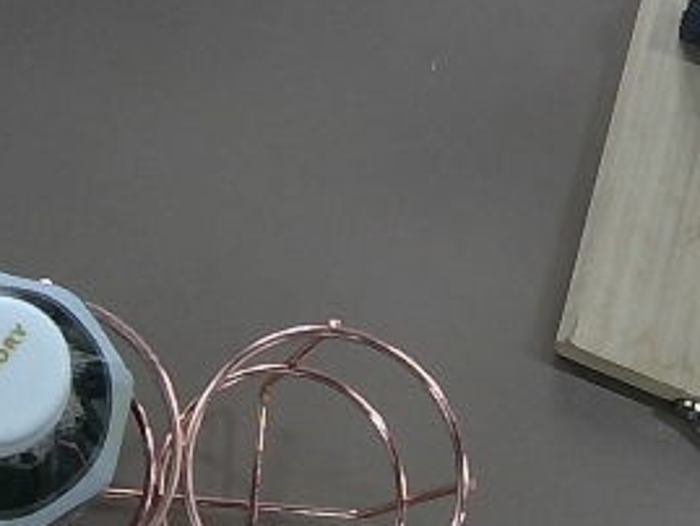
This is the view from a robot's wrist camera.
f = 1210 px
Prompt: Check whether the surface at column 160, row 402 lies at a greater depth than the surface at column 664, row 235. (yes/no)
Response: no

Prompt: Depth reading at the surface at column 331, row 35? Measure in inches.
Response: about 21.6 inches

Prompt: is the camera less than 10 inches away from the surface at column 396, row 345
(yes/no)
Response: no

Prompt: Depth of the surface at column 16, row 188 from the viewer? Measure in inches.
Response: about 19.1 inches

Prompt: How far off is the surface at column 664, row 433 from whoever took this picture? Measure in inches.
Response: about 20.9 inches

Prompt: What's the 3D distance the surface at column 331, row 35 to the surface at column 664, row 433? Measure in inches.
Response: about 9.1 inches

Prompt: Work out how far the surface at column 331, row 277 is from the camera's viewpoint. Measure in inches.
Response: about 20.1 inches

